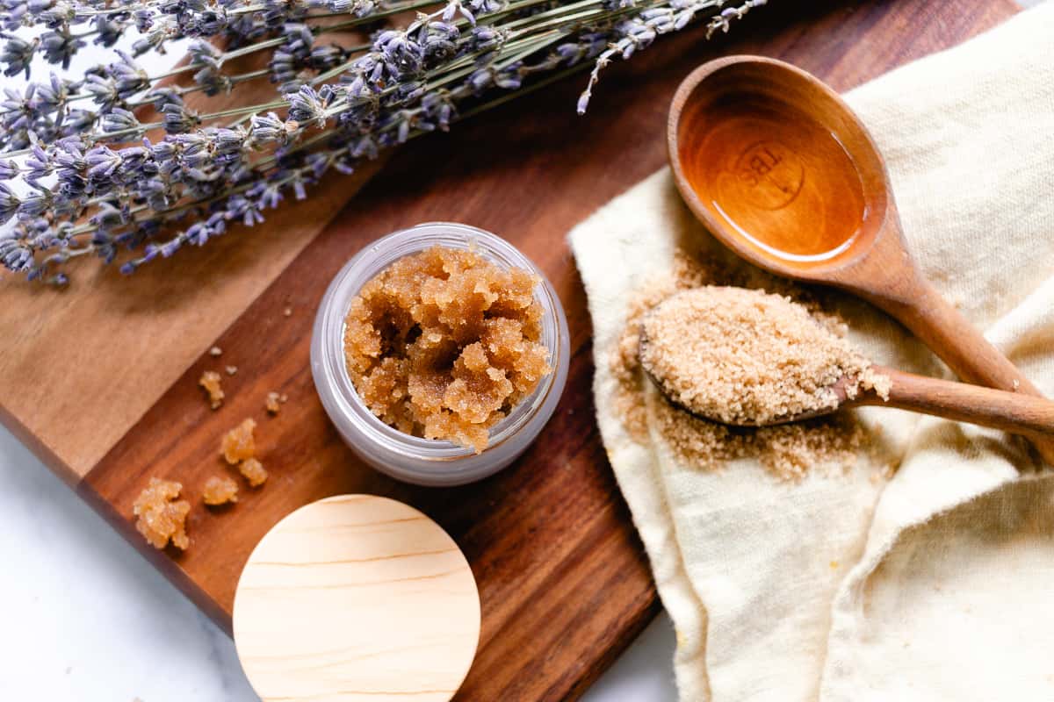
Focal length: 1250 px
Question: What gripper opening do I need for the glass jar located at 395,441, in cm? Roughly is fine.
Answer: around 7 cm

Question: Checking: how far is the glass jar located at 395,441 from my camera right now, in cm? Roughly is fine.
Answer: around 31 cm

